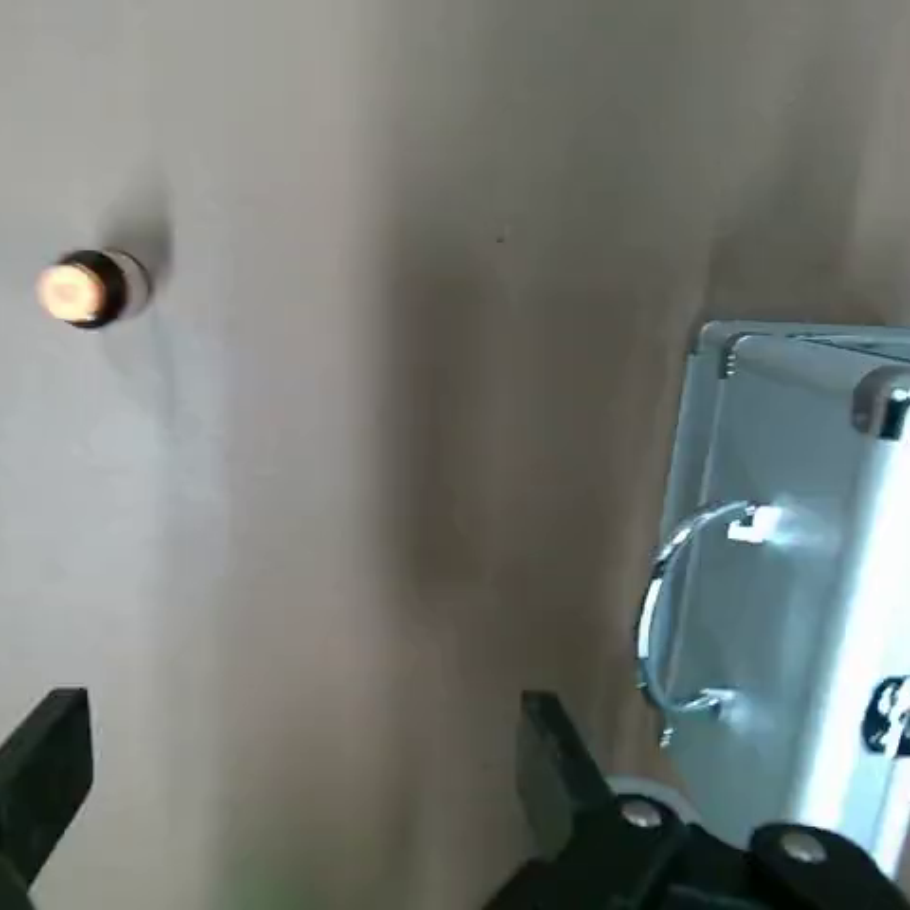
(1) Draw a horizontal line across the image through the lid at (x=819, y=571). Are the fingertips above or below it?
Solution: below
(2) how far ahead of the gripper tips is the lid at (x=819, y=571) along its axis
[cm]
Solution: about 14.2 cm
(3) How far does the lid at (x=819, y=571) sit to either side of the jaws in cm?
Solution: right 19.6 cm
